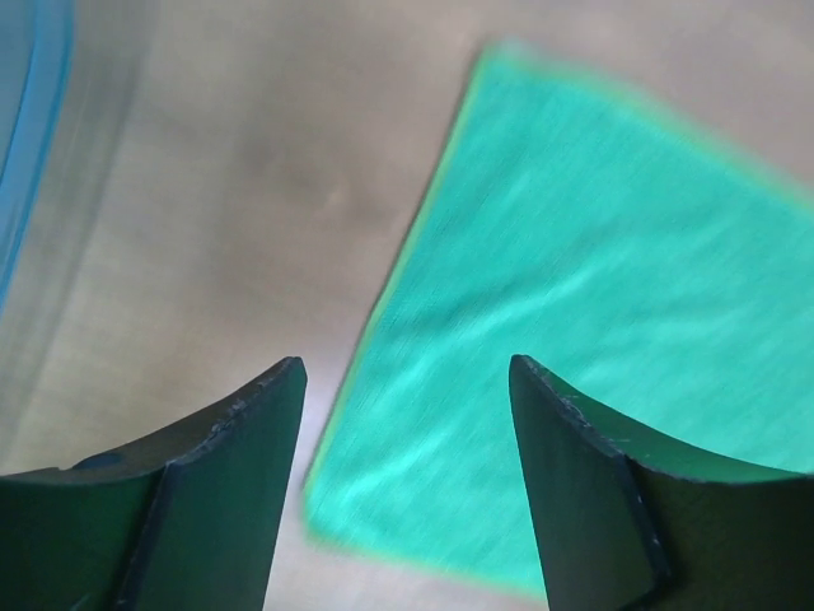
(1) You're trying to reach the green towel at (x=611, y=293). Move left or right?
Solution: right
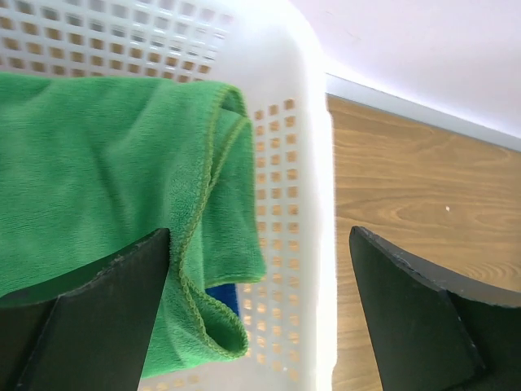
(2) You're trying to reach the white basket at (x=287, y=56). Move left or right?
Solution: right
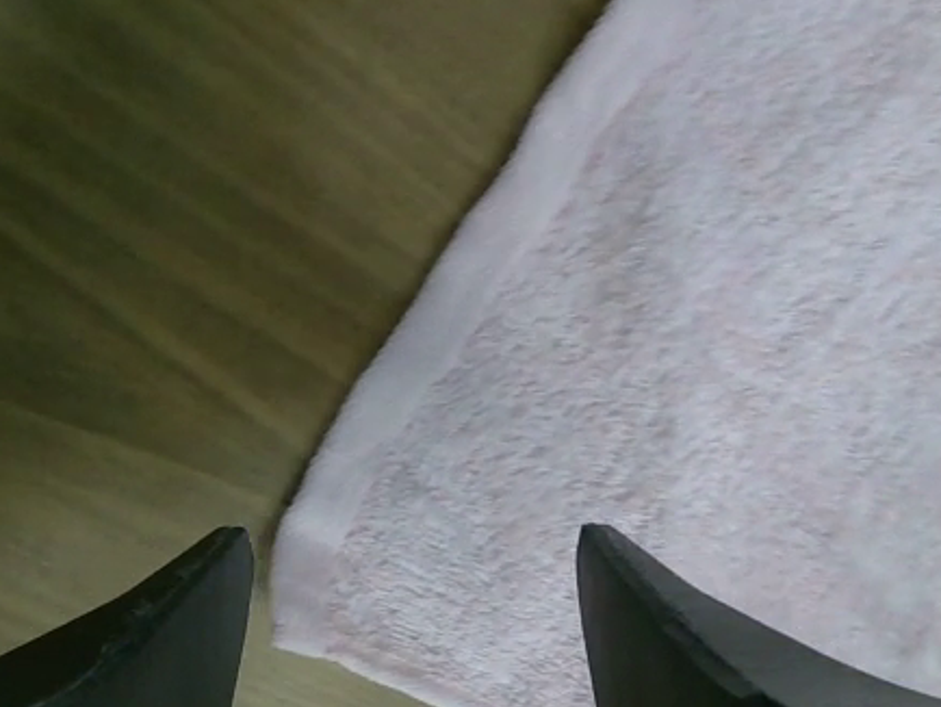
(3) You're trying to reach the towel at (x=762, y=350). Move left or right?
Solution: right
